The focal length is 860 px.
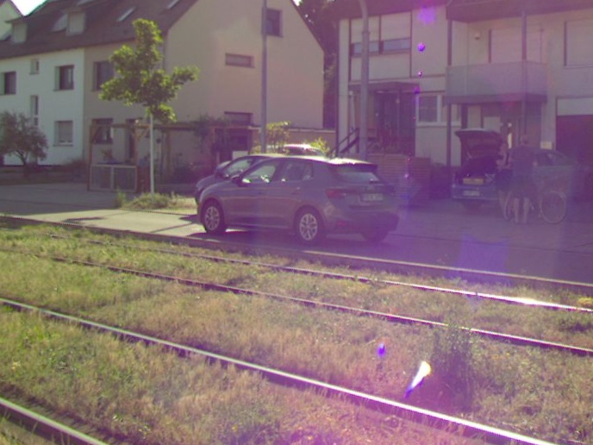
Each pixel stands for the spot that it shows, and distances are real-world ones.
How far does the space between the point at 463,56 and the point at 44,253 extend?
56.2 feet

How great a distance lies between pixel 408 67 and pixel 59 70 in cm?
2375

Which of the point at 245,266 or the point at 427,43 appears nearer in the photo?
the point at 245,266

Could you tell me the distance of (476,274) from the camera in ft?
36.4

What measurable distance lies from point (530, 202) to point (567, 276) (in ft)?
21.7

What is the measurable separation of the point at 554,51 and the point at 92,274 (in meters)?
17.8

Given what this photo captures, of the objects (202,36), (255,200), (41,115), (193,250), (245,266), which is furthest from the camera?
(41,115)

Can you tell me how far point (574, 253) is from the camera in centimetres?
1407

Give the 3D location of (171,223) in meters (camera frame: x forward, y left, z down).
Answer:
(21.15, 2.93, 0.00)

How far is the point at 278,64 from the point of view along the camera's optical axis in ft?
143

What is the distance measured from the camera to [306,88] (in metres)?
44.8

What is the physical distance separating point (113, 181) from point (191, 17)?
37.3 ft

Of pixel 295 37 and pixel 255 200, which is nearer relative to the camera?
pixel 255 200

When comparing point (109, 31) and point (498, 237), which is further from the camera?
point (109, 31)

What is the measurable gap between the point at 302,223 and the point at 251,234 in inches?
54.3

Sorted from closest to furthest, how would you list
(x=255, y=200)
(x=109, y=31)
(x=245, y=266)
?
(x=245, y=266) < (x=255, y=200) < (x=109, y=31)

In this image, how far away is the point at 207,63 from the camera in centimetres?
4055

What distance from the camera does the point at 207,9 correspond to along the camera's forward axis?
40302mm

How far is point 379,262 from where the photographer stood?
12.6m

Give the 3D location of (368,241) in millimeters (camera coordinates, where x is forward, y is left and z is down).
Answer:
(13149, -1109, 264)

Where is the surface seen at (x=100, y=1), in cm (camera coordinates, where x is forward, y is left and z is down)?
(4918, 1094, -1217)

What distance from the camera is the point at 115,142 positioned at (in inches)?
1670

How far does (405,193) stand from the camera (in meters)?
13.4
